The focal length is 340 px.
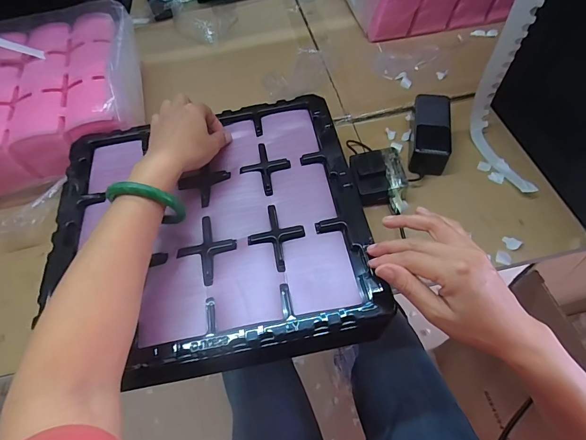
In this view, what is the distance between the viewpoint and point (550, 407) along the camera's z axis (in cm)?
29.4

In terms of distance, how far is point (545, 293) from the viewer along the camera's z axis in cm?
50.5

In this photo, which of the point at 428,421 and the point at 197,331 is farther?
the point at 428,421

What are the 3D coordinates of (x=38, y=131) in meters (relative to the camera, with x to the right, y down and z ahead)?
(-0.364, -0.126, 0.492)

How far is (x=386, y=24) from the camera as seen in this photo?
2.202 feet

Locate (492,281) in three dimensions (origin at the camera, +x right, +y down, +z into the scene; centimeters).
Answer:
(16.8, 5.2, 29.1)

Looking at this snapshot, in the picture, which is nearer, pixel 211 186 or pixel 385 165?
pixel 211 186

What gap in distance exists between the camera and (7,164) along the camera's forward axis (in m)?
0.512

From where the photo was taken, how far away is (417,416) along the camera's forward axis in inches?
20.73

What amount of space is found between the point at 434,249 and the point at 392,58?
0.494 m

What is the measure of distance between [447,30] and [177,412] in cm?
119.1

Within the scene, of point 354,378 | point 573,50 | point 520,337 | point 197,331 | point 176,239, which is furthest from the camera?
point 354,378

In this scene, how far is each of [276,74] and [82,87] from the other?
1.080 feet

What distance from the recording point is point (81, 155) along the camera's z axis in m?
0.483

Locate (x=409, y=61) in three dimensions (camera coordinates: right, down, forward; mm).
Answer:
(225, -307, 669)

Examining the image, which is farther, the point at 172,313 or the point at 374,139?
the point at 374,139

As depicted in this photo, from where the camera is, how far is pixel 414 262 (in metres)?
0.313

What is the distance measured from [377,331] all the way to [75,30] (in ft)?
2.356

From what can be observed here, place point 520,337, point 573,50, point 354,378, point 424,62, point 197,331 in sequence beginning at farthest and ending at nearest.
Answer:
point 424,62 > point 354,378 > point 573,50 > point 197,331 > point 520,337

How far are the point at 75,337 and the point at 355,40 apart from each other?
703 millimetres

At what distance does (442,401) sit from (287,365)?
0.261 meters

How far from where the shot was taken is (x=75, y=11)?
642mm

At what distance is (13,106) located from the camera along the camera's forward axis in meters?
0.526
